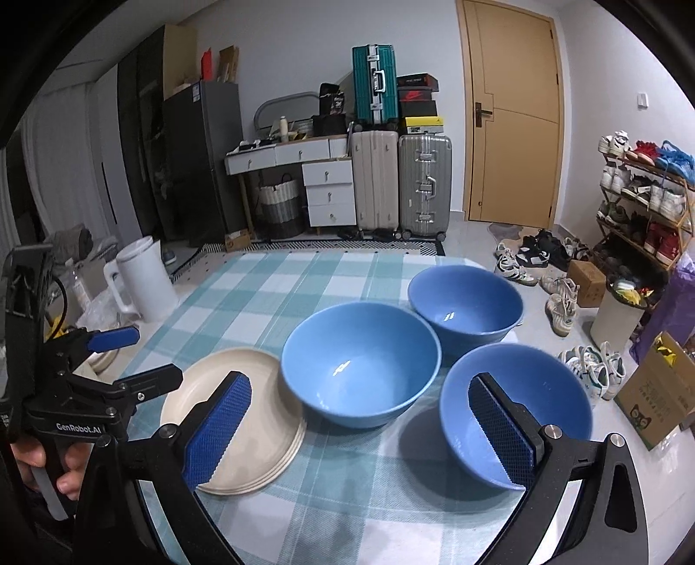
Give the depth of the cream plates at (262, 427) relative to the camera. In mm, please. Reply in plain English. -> Relative to the camera, the cream plates at (262, 427) sits at a depth of 311 millimetres.
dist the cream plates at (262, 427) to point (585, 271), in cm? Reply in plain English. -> A string stretched from the cream plates at (262, 427) to point (585, 271) would measure 175.5 centimetres.
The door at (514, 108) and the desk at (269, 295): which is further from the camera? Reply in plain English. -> Comparing how far the door at (514, 108) and the desk at (269, 295) are from the camera, the farther is the door.
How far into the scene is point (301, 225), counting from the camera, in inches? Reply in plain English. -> Measured from the camera, point (301, 225) is 88.5 inches away.
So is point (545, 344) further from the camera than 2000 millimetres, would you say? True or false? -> False
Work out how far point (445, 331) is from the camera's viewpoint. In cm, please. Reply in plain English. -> In this image, the depth of point (445, 331) is roughly 33.1 centimetres.
